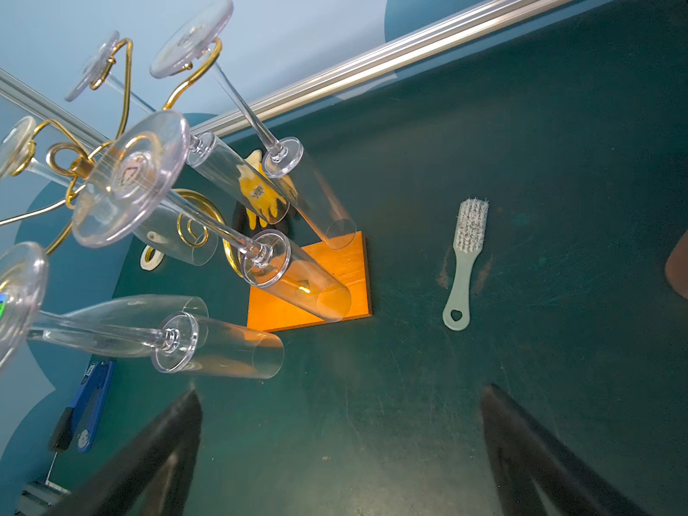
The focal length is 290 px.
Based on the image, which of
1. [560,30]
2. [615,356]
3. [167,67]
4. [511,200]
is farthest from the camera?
[560,30]

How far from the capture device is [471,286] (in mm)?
376

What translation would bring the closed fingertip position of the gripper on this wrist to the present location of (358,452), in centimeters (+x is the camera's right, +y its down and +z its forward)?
(2.1, 17.6, 27.4)

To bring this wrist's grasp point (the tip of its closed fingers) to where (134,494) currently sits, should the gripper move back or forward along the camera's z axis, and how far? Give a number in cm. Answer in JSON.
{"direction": "back", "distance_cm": 3.0}

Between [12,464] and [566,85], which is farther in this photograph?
[12,464]

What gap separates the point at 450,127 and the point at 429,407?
382 millimetres

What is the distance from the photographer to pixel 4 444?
1.939ft

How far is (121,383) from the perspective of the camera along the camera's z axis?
591 millimetres

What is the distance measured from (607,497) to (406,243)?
0.376 meters

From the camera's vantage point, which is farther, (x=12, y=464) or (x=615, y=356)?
(x=12, y=464)

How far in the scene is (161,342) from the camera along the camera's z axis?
22.4 centimetres

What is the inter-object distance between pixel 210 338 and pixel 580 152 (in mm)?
471

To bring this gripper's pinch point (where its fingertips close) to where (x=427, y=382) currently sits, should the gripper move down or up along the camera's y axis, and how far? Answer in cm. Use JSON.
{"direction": "down", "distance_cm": 9.5}

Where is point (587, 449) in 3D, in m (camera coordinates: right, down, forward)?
(0.226, 0.167, 0.293)

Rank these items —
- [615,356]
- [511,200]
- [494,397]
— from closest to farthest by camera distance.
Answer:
1. [494,397]
2. [615,356]
3. [511,200]

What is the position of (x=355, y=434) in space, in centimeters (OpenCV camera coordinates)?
(1.4, 20.5, 37.9)

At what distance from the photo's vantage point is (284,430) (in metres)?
0.418

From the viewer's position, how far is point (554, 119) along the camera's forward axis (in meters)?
0.396

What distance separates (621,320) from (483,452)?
18.8 cm

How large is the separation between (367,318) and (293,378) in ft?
0.456

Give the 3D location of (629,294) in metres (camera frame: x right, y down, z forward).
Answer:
(0.293, 0.034, 0.312)

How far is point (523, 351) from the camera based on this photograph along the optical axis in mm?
335

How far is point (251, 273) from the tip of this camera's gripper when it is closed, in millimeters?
141

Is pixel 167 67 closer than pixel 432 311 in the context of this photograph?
Yes

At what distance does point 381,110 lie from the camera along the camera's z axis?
1.754 ft

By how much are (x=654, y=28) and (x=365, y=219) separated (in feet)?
1.484

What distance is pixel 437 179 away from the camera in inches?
17.40
